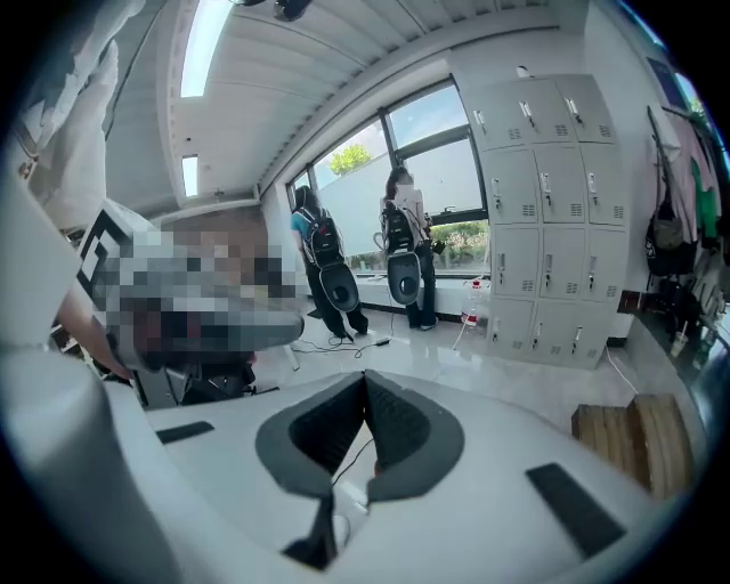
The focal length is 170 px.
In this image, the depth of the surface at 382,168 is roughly 1.96 m.
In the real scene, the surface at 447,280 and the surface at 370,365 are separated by 1.27 m, point to point.
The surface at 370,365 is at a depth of 1.39 m.
